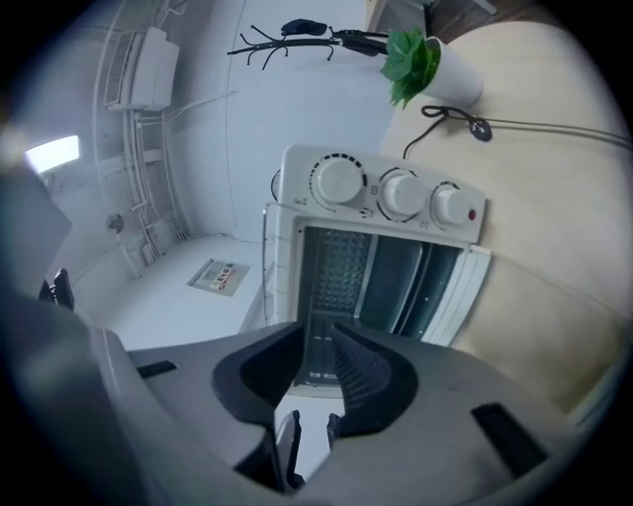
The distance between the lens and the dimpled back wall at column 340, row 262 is 0.42 meters.
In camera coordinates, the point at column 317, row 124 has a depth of 1.23 meters.
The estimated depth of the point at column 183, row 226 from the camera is 1.84 meters.
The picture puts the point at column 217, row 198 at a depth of 1.70 meters.
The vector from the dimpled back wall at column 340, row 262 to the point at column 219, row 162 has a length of 1.94 meters.
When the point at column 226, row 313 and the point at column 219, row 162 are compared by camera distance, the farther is the point at column 219, row 162.
